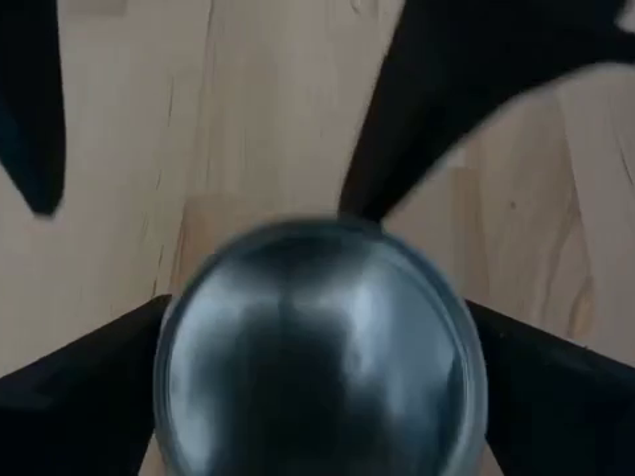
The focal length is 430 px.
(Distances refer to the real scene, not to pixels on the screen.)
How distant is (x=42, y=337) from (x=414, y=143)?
6.48 inches

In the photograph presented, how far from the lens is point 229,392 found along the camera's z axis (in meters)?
0.08

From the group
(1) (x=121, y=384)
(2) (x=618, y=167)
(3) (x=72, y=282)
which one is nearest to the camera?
(1) (x=121, y=384)

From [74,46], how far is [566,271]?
0.854 feet

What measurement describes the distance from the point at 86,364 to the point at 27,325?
0.446 feet

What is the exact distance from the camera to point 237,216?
0.19 metres

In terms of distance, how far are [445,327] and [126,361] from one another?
0.06 meters

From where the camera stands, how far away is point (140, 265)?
18.0 centimetres

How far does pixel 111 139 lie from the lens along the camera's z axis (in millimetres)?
195

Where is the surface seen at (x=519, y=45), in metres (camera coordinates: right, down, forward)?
(0.034, -0.033, 0.076)

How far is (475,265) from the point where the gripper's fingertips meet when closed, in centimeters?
11.1

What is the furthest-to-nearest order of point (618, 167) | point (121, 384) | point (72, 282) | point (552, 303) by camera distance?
point (618, 167) > point (552, 303) > point (72, 282) > point (121, 384)

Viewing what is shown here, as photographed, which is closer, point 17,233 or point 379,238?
point 379,238

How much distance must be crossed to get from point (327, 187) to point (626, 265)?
0.14 metres

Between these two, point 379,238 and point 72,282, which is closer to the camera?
point 379,238

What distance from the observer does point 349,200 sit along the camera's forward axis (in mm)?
112

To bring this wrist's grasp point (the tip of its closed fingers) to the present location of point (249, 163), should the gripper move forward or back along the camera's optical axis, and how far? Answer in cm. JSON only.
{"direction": "forward", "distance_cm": 8.9}

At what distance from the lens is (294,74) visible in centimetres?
21.5

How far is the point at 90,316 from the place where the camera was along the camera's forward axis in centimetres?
17.1

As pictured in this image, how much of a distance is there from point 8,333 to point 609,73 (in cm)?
31.3

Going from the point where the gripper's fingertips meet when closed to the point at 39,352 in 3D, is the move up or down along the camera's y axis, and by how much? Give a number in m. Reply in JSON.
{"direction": "down", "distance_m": 0.027}

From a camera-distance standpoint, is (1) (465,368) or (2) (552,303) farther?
(2) (552,303)

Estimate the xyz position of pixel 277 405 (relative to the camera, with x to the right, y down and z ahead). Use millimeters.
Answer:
(-8, 31, 78)

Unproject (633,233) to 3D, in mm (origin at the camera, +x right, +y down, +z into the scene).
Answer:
(145, -2, 209)

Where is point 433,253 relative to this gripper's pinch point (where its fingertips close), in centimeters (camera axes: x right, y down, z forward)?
(5.0, -1.3, 8.6)

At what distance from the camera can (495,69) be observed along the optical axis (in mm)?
80

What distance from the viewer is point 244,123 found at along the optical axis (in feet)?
0.67
